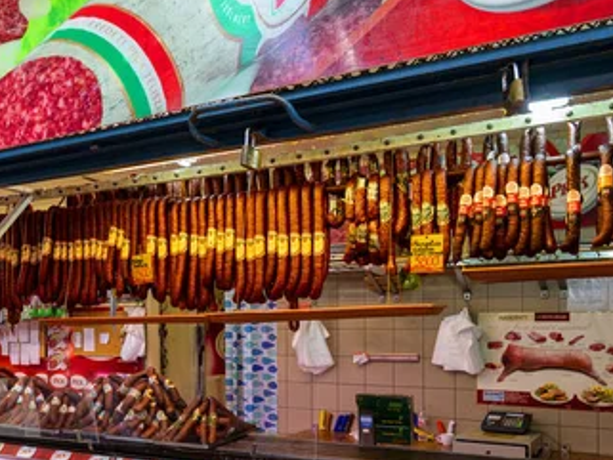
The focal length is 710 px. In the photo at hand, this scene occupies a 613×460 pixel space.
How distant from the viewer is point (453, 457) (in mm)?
3226

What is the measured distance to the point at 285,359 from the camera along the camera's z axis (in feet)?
29.6

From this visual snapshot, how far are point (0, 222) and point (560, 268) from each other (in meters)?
2.50

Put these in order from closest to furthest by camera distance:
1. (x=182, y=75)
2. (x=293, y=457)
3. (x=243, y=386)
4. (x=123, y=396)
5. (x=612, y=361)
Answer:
(x=182, y=75), (x=293, y=457), (x=123, y=396), (x=612, y=361), (x=243, y=386)

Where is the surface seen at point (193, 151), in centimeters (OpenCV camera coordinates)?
(-37, -26, 232)

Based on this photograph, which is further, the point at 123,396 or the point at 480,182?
the point at 123,396

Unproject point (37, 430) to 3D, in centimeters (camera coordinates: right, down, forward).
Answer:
(-143, 106, 371)

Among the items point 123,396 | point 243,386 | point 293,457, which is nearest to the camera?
point 293,457

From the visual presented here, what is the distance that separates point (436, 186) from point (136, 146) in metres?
1.12

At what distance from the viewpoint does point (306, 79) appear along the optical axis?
6.41 feet

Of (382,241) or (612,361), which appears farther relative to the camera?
(612,361)

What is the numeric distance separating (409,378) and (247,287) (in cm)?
582

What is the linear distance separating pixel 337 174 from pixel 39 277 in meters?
1.53

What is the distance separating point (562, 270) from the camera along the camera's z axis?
8.92 feet

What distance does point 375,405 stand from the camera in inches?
302

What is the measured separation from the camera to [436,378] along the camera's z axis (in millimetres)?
8223

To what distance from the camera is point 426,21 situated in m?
1.79

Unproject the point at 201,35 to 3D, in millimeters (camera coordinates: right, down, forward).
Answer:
(-320, -591, 2147)

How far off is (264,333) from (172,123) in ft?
23.6

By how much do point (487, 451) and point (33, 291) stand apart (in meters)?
5.01

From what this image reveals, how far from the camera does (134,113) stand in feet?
7.40

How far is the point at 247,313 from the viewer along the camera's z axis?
3.16 meters

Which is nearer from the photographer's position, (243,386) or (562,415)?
(562,415)
